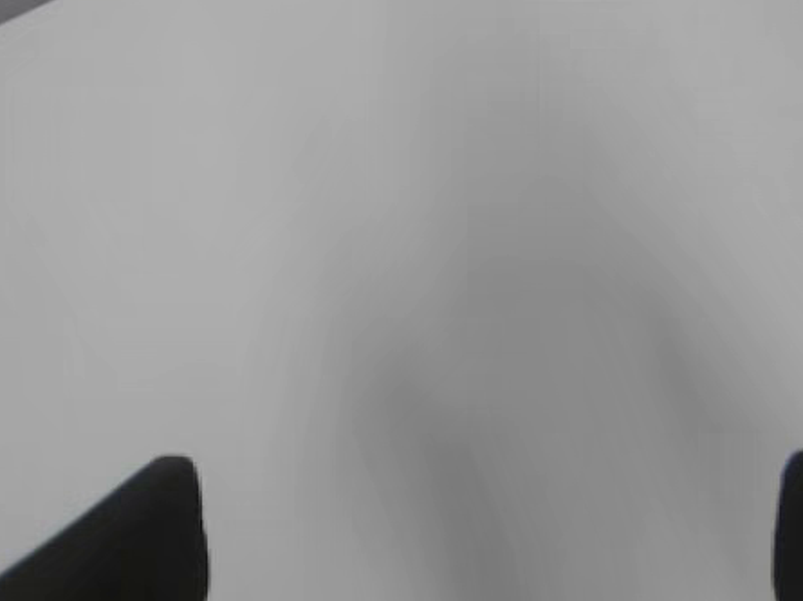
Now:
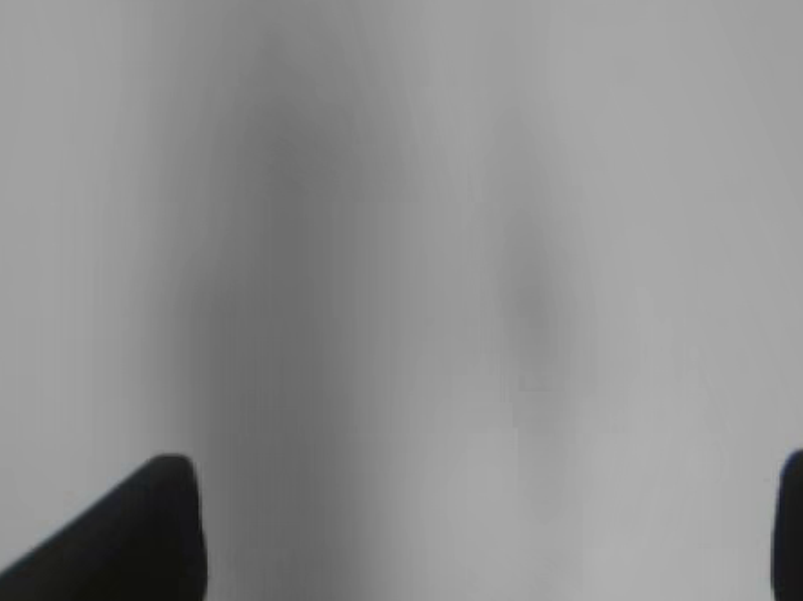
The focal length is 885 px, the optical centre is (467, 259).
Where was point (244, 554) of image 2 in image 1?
out of view
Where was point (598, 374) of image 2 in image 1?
out of view
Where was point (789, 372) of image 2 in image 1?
out of view
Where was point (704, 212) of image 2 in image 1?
out of view
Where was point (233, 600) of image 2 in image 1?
out of view
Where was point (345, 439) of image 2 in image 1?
out of view
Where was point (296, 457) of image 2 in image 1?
out of view
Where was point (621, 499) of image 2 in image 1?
out of view
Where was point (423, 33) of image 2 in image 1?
out of view
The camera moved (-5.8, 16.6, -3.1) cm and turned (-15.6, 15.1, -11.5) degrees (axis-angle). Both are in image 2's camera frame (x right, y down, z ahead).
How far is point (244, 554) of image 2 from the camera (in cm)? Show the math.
In image 1: out of view, so can't triangulate
Estimated depth: about 31.0 cm
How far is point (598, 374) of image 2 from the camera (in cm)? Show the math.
In image 1: out of view, so can't triangulate
Estimated depth: about 29.9 cm
